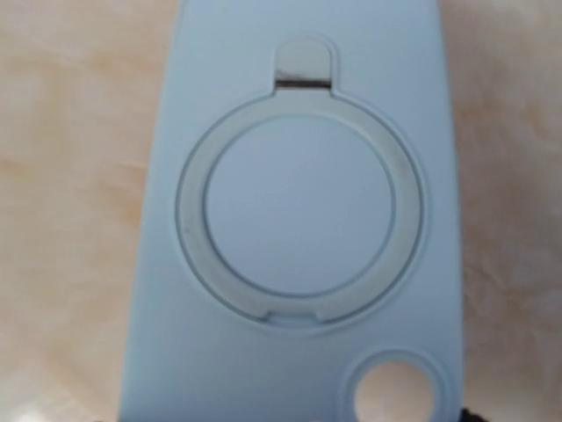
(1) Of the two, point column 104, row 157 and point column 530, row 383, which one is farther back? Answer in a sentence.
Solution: Depth comparison of point column 104, row 157 and point column 530, row 383: the farther is point column 104, row 157.
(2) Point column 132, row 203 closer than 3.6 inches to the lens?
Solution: No
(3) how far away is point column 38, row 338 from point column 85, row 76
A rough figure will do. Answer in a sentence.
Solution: The real-world distance between point column 85, row 76 and point column 38, row 338 is approximately 5 inches.
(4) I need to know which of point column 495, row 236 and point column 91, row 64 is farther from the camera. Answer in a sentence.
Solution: In this photo, of point column 495, row 236 and point column 91, row 64, the more distant one is point column 91, row 64.
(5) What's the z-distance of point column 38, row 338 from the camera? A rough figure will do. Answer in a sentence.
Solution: Point column 38, row 338 appears at a camera distance of 7 inches.
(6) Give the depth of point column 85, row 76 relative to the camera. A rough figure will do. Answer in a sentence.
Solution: The estimated depth of point column 85, row 76 from the camera is 8 inches.
